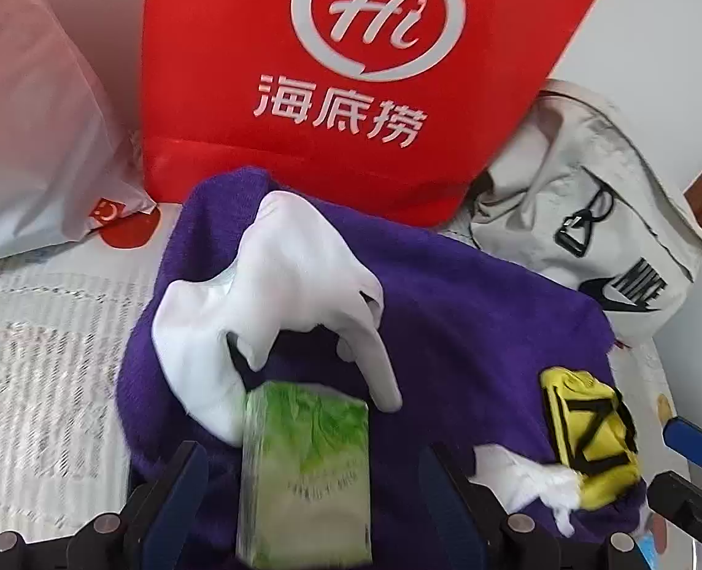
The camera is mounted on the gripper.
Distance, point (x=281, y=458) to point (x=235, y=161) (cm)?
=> 17.5 cm
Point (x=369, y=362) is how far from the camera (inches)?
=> 7.0 in
